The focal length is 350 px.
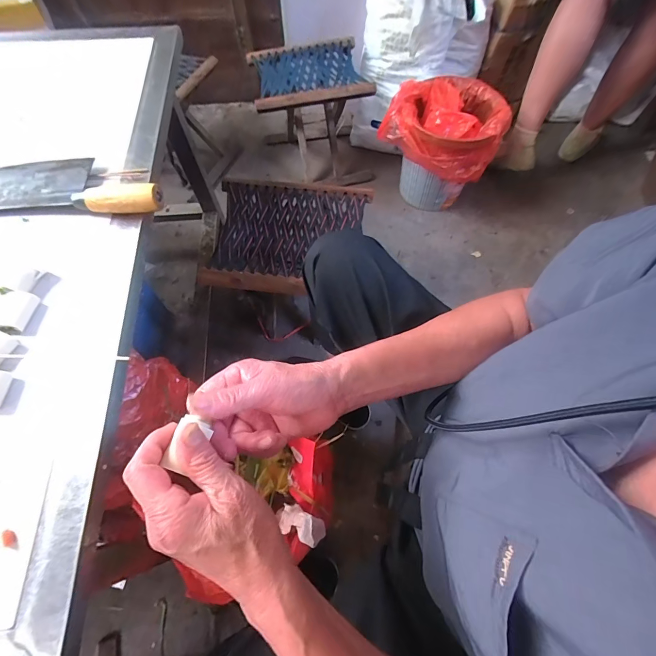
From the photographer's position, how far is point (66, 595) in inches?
10.50

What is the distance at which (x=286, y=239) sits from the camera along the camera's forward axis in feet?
2.348

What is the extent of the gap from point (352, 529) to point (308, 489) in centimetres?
30.5

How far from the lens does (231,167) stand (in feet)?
3.696

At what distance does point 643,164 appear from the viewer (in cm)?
117.3

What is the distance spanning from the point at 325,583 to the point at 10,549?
1.732 ft

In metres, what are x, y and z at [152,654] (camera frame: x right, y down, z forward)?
(-0.325, 0.603, 0.642)

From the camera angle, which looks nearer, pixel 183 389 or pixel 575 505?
pixel 575 505

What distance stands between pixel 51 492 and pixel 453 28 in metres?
1.260

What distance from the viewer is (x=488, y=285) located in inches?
40.34

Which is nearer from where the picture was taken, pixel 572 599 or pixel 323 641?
pixel 572 599

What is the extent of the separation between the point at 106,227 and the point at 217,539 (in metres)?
0.366

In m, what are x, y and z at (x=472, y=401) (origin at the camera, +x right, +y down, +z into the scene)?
(0.137, 0.070, 0.329)

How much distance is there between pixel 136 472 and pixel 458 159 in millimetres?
974

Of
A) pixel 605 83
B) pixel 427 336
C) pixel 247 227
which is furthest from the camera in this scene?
pixel 605 83

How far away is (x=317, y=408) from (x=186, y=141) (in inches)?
27.08

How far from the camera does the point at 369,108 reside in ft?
3.606

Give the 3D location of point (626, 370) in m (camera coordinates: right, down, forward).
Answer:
(0.169, 0.024, 0.197)

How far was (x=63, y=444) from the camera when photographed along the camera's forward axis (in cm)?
31.2

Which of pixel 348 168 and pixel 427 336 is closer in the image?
pixel 427 336

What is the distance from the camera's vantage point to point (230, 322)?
0.946 meters

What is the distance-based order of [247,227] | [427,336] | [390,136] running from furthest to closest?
[390,136] > [247,227] > [427,336]

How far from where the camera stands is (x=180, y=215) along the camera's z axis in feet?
2.860
